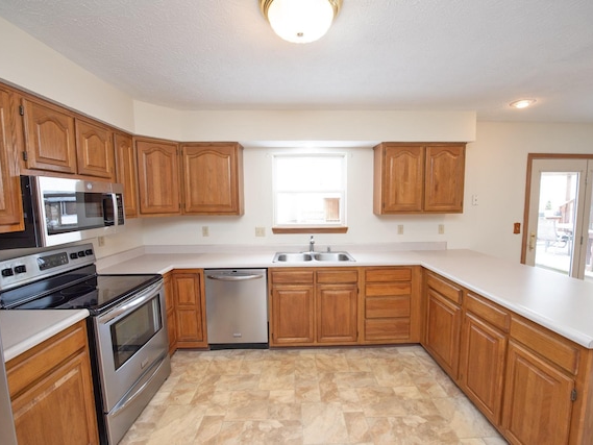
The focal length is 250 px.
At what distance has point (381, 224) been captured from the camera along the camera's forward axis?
2.97 metres

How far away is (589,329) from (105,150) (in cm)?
317

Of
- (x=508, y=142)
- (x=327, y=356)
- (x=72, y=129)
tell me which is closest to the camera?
(x=72, y=129)

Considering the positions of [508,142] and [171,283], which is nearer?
[171,283]

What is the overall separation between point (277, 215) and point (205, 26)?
6.34ft

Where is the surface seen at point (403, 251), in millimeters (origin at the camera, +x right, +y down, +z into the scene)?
(1242, 335, 2873)

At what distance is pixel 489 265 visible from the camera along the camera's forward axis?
7.06 feet

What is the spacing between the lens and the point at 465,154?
2.65 meters

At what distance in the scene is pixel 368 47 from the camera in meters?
1.51

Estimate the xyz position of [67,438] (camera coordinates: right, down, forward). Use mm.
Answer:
(-1134, 1070, 1287)

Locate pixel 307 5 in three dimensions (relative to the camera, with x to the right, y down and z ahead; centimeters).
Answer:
(5, -93, 109)

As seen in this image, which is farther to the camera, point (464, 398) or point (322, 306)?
point (322, 306)

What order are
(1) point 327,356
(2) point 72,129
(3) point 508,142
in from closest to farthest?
(2) point 72,129
(1) point 327,356
(3) point 508,142

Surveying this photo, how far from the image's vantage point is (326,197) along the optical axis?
3014mm

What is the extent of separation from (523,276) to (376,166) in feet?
5.35

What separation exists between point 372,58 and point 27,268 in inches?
99.2

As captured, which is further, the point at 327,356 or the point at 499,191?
the point at 499,191

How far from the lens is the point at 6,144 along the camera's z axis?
135cm

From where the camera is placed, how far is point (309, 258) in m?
2.90

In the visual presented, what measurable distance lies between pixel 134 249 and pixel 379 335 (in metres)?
2.72

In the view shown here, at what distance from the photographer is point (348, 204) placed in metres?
2.95

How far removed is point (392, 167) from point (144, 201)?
251 cm

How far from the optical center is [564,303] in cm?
132
